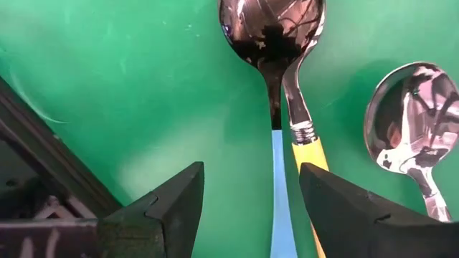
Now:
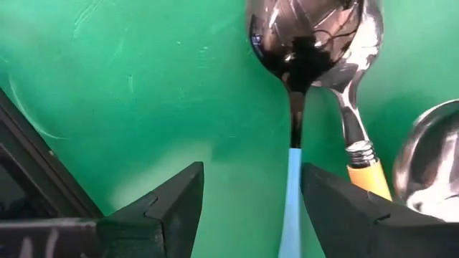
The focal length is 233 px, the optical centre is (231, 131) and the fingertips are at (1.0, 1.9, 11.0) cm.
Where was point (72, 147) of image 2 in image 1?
[74, 131]
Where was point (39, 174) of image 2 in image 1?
[47, 156]
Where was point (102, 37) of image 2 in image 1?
[91, 23]
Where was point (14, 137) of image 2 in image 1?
[20, 122]
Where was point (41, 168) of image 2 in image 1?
[48, 151]
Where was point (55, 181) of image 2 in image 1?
[62, 162]
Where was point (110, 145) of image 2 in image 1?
[111, 126]
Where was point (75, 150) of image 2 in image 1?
[78, 132]
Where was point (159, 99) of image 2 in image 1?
[151, 78]
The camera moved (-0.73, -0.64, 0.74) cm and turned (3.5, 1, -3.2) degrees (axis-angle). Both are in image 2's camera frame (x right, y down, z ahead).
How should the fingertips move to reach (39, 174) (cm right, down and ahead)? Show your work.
In image 1: (47, 156)
Lens distortion: small
Corrected for the turn = (47, 156) rotated by (-3.5, -1, 3.2) degrees = (37, 160)
Disparity in y = 160 - 174 = -14 px
Pixels from centre = 160 - 131 = 29 px
Depth = (focal length * move down - pixels from centre * move ahead) / disparity = (233 * (-0.64) - 29 * 0.74) / (-14) = (-149.12 - 21.46) / (-14) = -170.58 / (-14) = 12.2 cm
Right of the camera = (x - centre x) * depth / focal length = (39 - 231) * 12.2 / 233 = -10.1 cm
Down from the camera = (y - centre y) * depth / focal length = (174 - 131) * 12.2 / 233 = 2.3 cm
From the fingertips = (right, down, depth) - fingertips = (-10.1, 2.3, 12.2) - (1.0, 1.9, 11.0) = (-11.1, 0.4, 1.2) cm
Between the fingers? no
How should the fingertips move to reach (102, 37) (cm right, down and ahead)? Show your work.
In image 1: (91, 23)
Lens distortion: small
Corrected for the turn = (91, 23) rotated by (-3.5, -1, 3.2) degrees = (95, 31)
Disparity in x = 95 - 102 = -7 px, too small to triangulate
Estimated depth ~ 10.6 cm
Right of the camera = (x - centre x) * depth / focal length = (102 - 231) * 10.6 / 233 = -5.9 cm
Down from the camera = (y - centre y) * depth / focal length = (37 - 131) * 10.6 / 233 = -4.3 cm
From the fingertips = (right, down, depth) - fingertips = (-5.9, -4.3, 10.6) - (1.0, 1.9, 11.0) = (-6.9, -6.2, -0.4) cm
Between the fingers? no
